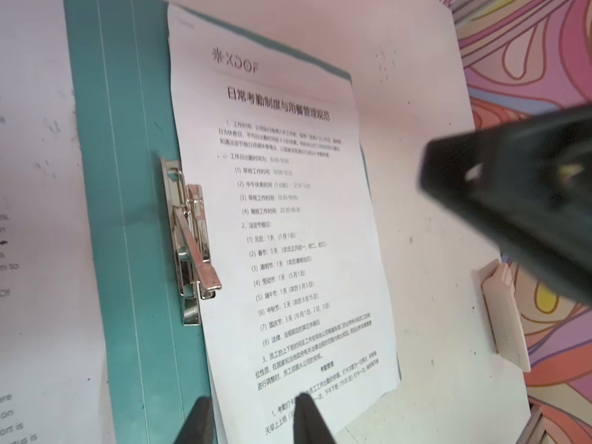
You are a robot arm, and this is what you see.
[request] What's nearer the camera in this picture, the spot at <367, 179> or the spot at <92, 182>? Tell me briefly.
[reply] Pretty sure it's the spot at <92, 182>.
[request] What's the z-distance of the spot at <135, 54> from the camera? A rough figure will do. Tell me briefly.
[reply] Close to 19 centimeters.
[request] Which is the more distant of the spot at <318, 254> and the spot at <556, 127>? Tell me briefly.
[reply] It's the spot at <318, 254>.
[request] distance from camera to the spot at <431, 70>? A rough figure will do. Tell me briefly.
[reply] 54 centimeters from the camera.
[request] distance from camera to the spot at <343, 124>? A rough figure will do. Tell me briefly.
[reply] Roughly 34 centimeters from the viewpoint.
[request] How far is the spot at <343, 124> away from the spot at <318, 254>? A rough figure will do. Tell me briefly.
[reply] I get 14 centimeters.
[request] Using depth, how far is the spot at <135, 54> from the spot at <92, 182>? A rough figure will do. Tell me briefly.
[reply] Roughly 8 centimeters.
